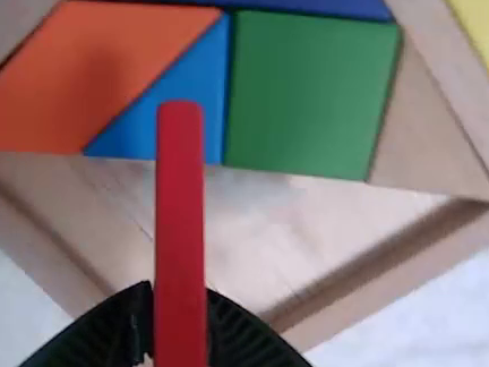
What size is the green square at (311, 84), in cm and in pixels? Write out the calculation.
Actual span ~ 4.0 cm
Edges: (303, 173), (318, 17)
Span in pixels = sqrt((318 - 303)**2 + (173 - 17)**2) = 157 px
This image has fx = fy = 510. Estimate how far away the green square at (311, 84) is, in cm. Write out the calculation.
Distance = focal length * actual span / span in pixels = 510 * 4.0 / 157 = 13.0 cm
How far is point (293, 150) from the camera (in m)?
0.140
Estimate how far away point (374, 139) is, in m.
0.138
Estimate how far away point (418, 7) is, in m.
0.127
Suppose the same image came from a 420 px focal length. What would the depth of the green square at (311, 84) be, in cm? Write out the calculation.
Distance = focal length * actual span / span in pixels = 420 * 4.0 / 157 = 10.7 cm
